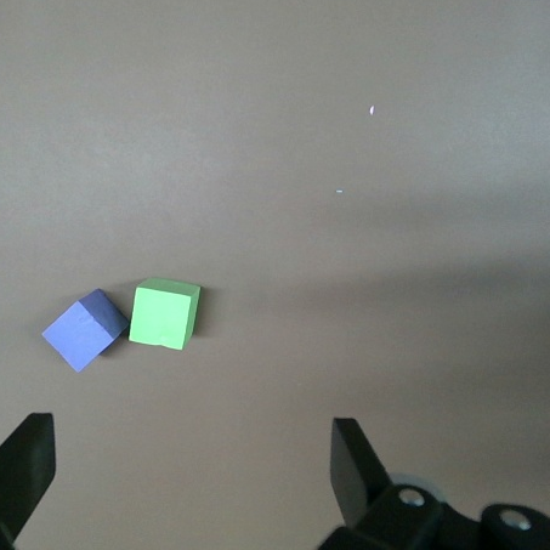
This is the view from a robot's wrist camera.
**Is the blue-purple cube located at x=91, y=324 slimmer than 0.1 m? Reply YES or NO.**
YES

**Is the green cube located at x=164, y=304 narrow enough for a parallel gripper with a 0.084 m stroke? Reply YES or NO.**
YES

